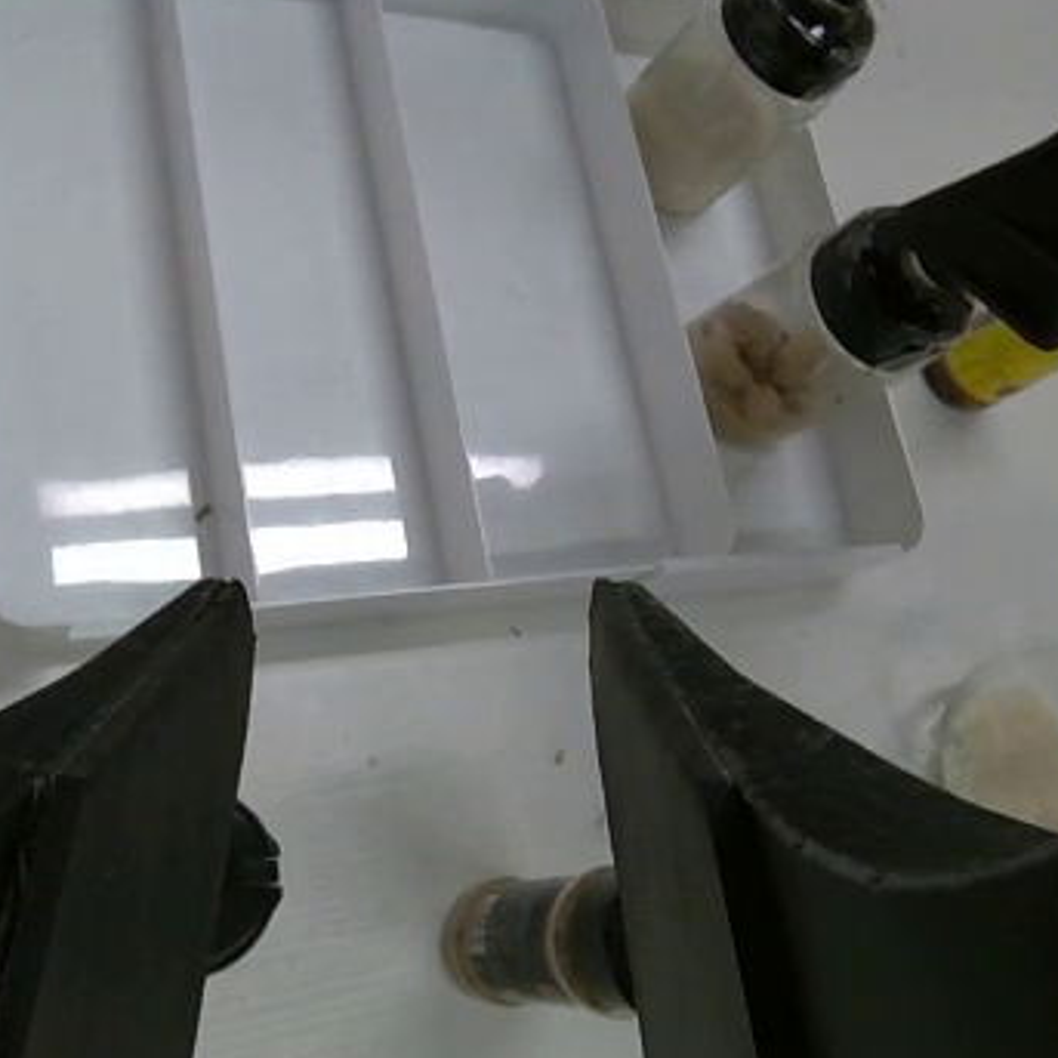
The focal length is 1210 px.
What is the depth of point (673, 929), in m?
0.091
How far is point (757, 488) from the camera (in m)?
0.509
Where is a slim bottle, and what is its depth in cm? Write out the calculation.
Position in the image: (769, 50)
Opposite edges: (708, 0), (817, 109)
Size in the image = √((817 - 708)² + (109 - 0)²) = 154 px
Real size ≈ 6.0 cm
Depth = focal length × real size / size in the image = 1210 × 6.0 / 154 = 47.1 cm
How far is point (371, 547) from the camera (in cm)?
42.2
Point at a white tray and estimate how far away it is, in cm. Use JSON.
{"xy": [322, 306], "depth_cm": 44.6}
